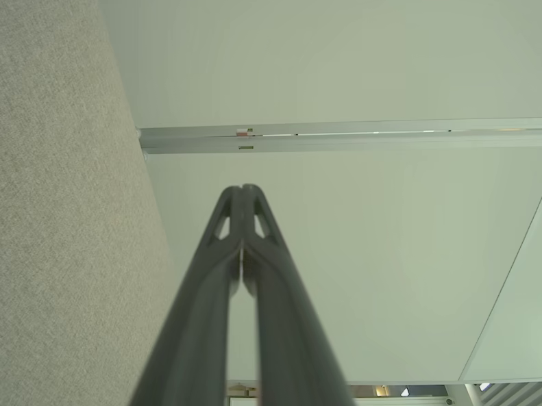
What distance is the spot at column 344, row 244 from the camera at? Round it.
approx. 89 cm
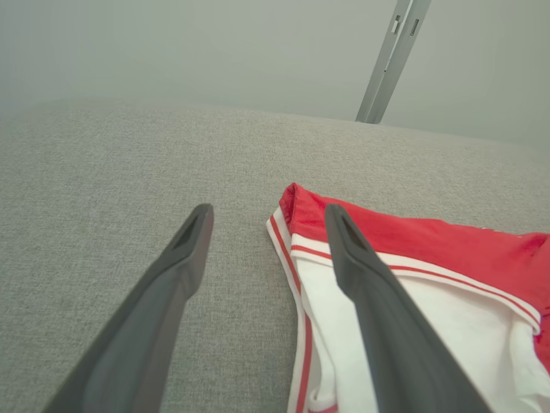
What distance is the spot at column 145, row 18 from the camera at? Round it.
approx. 56 cm
